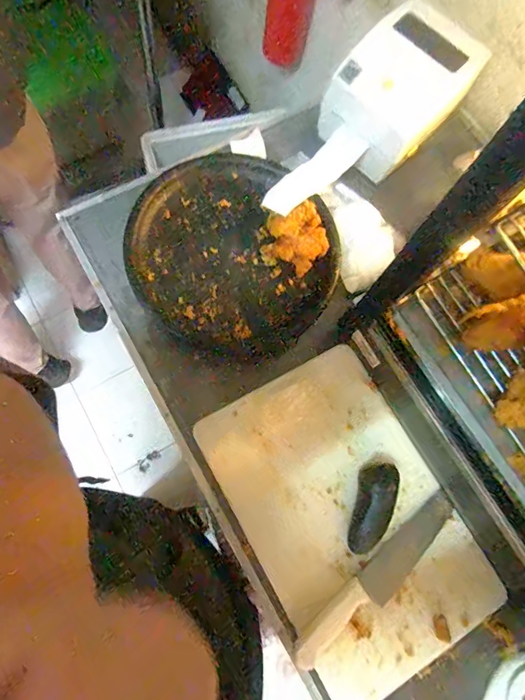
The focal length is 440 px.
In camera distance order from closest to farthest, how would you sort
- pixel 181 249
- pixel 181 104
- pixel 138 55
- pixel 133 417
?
pixel 181 249 < pixel 138 55 < pixel 133 417 < pixel 181 104

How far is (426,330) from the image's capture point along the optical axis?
64.9 centimetres

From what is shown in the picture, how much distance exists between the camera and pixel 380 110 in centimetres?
73.4

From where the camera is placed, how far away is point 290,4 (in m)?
1.090

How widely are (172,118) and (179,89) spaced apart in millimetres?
104

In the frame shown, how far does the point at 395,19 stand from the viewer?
71.2 cm

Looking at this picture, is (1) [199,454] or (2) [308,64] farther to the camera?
(2) [308,64]

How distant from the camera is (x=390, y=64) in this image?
708 millimetres

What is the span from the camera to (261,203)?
2.452ft

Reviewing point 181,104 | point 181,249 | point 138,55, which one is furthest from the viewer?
point 181,104

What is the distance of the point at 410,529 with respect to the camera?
2.242 ft

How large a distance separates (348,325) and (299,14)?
0.908 m

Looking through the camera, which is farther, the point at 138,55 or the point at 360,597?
the point at 138,55

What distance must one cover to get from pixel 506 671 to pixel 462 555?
157 millimetres

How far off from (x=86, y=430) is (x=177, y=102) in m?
1.226

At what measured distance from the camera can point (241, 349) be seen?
70.7cm

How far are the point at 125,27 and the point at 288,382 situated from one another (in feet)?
3.221

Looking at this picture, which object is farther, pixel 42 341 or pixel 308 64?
pixel 42 341

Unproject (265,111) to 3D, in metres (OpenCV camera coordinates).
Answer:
(0.006, -0.742, 1.361)

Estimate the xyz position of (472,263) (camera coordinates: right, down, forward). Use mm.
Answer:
(274, -113, 595)

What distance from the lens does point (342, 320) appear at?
704 millimetres

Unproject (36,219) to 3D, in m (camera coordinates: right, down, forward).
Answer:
(-0.509, -0.292, 0.956)

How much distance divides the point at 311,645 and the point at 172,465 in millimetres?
882
